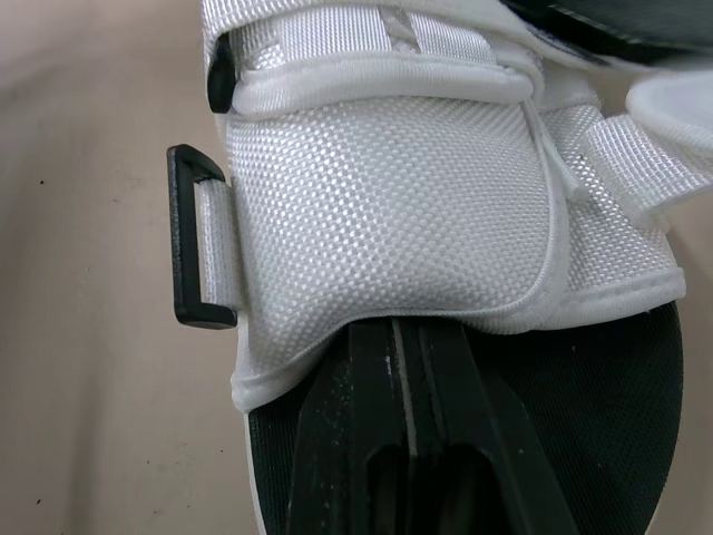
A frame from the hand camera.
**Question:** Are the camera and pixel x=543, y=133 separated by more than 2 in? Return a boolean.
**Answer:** true

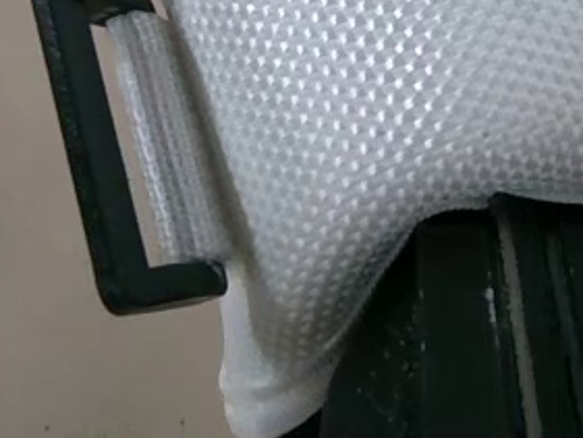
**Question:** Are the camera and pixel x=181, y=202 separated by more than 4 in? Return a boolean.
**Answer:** false

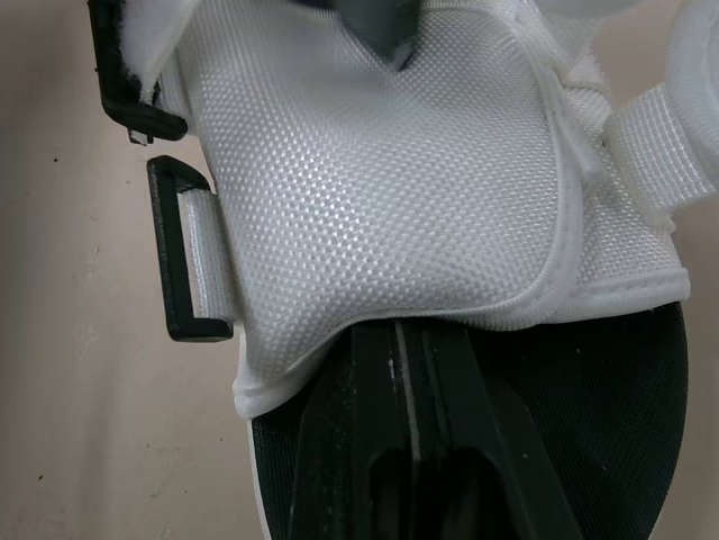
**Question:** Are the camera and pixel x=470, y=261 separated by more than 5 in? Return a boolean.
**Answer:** false

